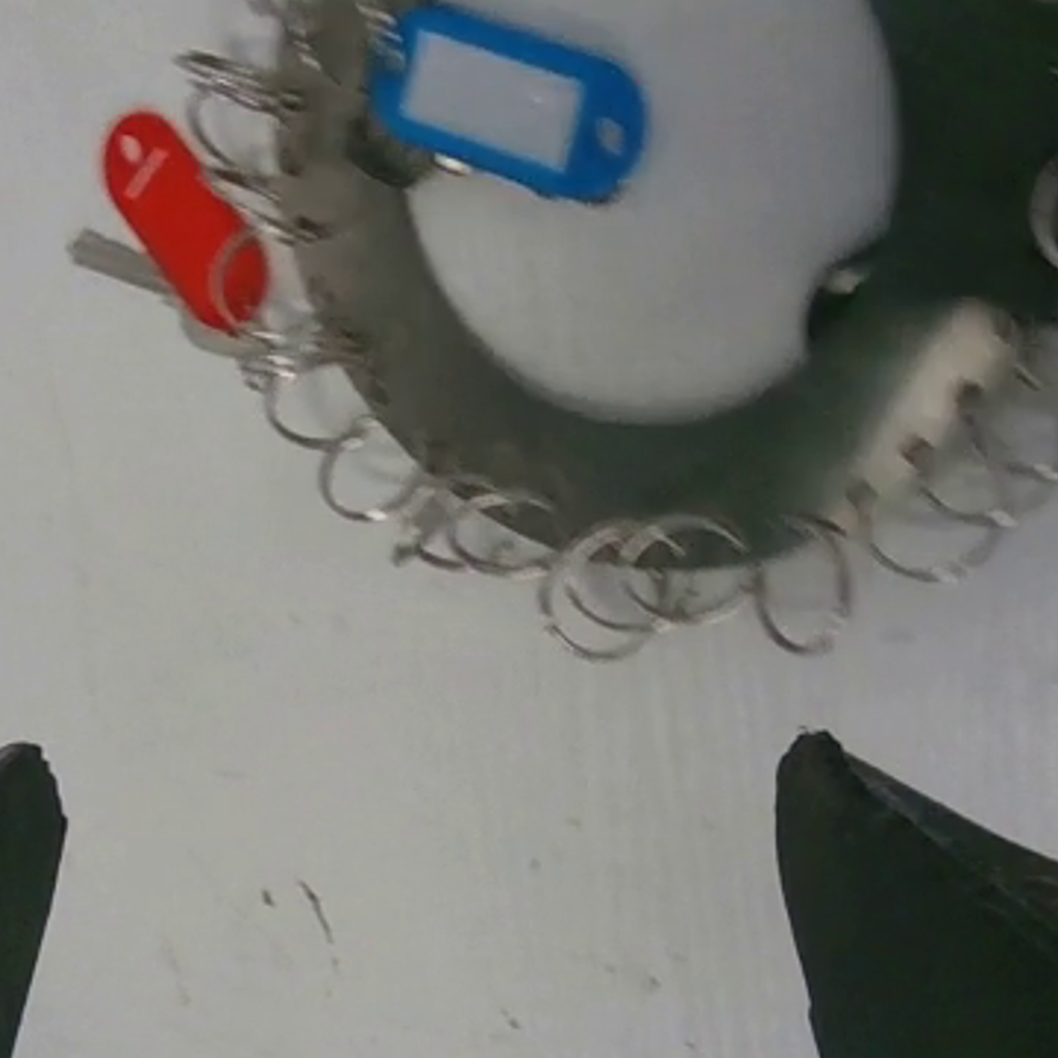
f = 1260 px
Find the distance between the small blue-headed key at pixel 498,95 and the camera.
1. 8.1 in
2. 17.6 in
1.
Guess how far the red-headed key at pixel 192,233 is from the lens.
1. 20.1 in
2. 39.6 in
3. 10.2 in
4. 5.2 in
3.
